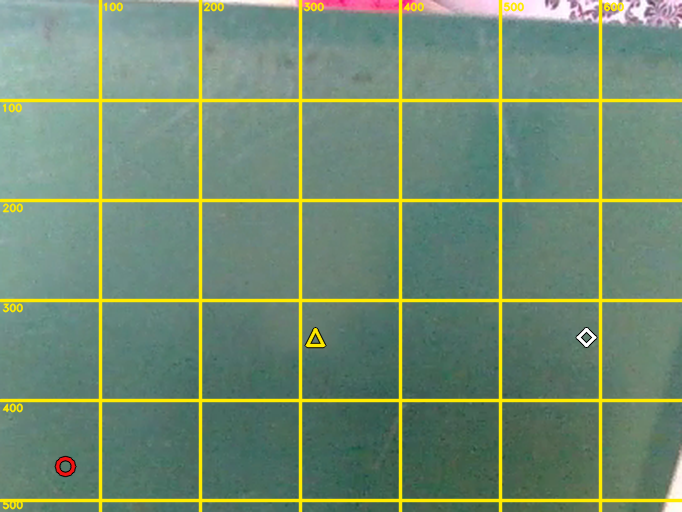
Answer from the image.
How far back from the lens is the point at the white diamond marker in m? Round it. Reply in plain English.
Roughly 0.06 m from the viewpoint.
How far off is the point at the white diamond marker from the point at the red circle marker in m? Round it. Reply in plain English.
It's about 0.05 m.
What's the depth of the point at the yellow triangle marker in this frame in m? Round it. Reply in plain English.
About 0.06 m.
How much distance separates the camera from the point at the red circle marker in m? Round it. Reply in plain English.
0.06 m, roughly.
